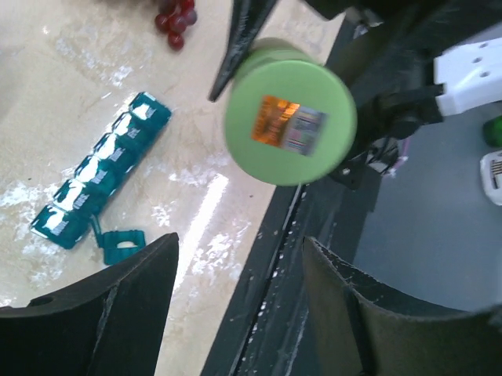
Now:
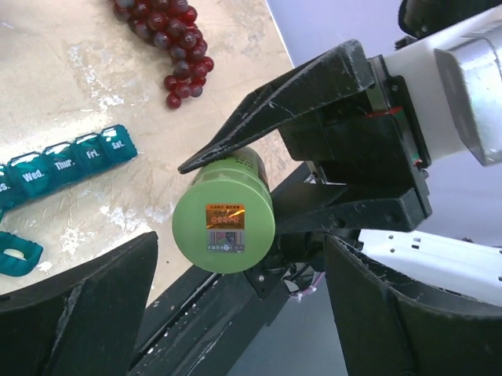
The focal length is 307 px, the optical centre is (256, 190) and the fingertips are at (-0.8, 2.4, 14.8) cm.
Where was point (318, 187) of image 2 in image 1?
[373, 31]
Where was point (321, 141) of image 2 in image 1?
out of view
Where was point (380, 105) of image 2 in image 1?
out of view
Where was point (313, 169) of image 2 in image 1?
[357, 18]
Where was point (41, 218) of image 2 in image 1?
[128, 208]
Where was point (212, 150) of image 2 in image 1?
[232, 54]
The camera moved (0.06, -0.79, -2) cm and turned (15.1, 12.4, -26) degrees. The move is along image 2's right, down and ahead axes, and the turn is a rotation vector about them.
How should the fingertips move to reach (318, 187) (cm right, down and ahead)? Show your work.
Match in image 1: (373, 31)
Lens distortion: too large to triangulate
Depth ~ 21.0 cm
Right of the camera = (x - centre x) * depth / focal length = (318 - 256) * 21.0 / 307 = 4.2 cm
Down from the camera = (y - centre y) * depth / focal length = (187 - 190) * 21.0 / 307 = -0.2 cm
From the fingertips = (right, down, depth) - fingertips = (4.2, -0.2, 21.0) - (-0.8, 2.4, 14.8) = (5.0, -2.6, 6.2) cm
Is that point where the fingertips would close? no
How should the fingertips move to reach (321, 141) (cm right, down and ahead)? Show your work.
Match in image 1: out of view, so can't triangulate
Depth ~ 19.2 cm
Right of the camera = (x - centre x) * depth / focal length = (321 - 256) * 19.2 / 307 = 4.1 cm
Down from the camera = (y - centre y) * depth / focal length = (141 - 190) * 19.2 / 307 = -3.1 cm
From the fingertips = (right, down, depth) - fingertips = (4.1, -3.1, 19.2) - (-0.8, 2.4, 14.8) = (4.9, -5.5, 4.4) cm
Is that point where the fingertips would close? no
